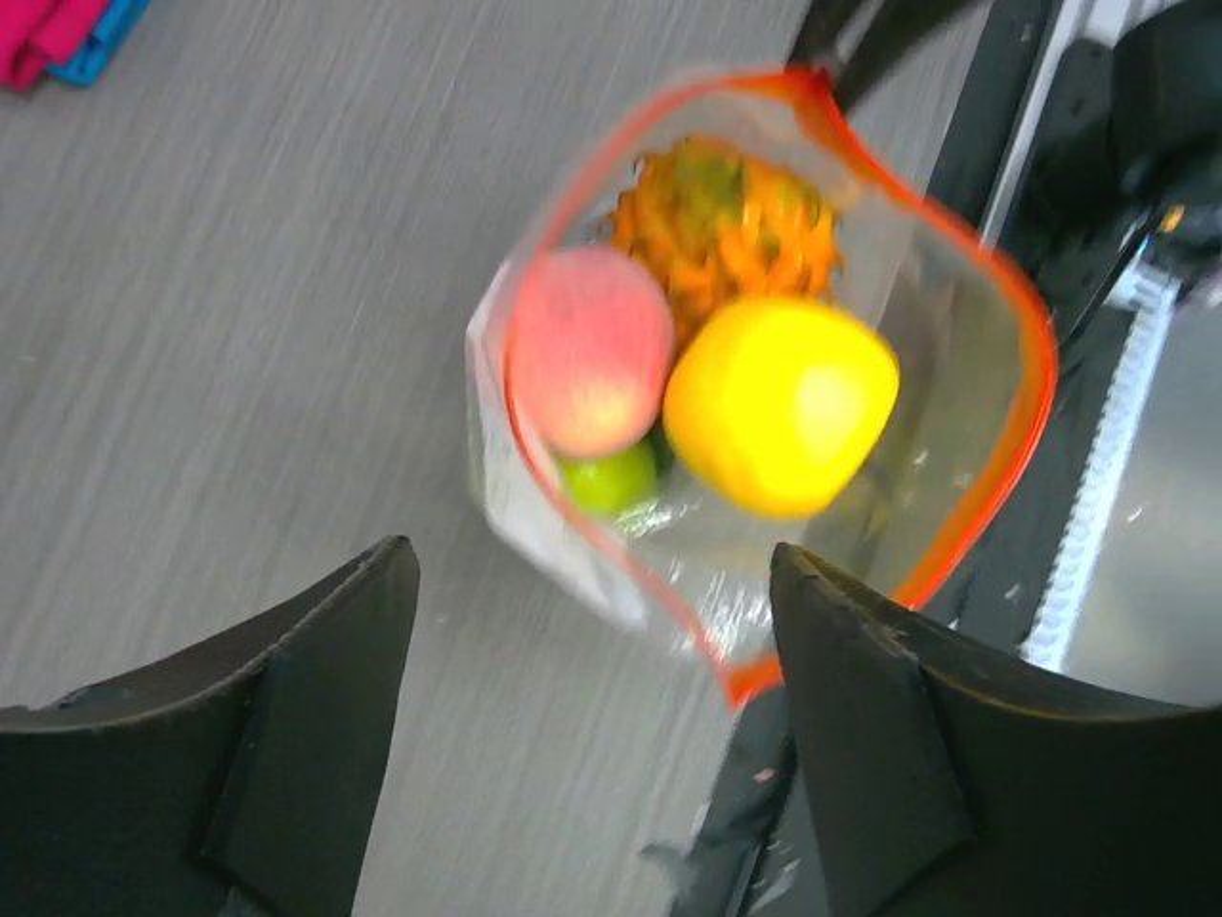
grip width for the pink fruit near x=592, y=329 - 0.055 m.
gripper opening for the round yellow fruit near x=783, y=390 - 0.068 m.
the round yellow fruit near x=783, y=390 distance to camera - 0.234 m.
